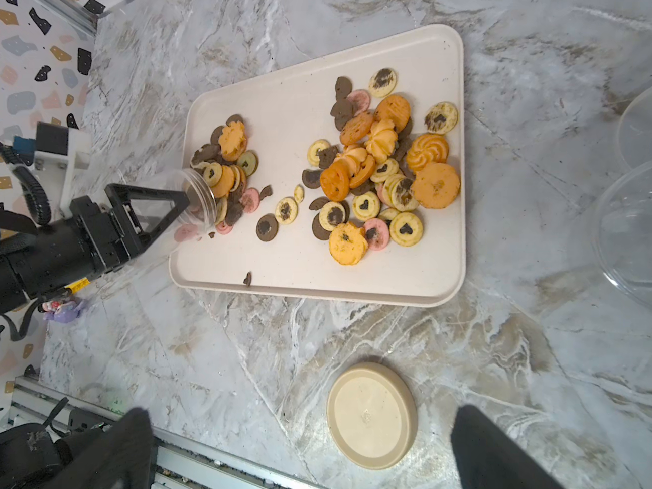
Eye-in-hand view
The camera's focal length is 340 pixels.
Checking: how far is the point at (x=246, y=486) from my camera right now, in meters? 0.378 meters.
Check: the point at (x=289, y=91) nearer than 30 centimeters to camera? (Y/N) N.
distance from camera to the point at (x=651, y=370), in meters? 0.258 meters.
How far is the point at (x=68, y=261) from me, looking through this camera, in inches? 11.3 inches.
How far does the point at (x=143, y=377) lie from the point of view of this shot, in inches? 18.6 inches.
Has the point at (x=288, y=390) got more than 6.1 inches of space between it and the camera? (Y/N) Y.
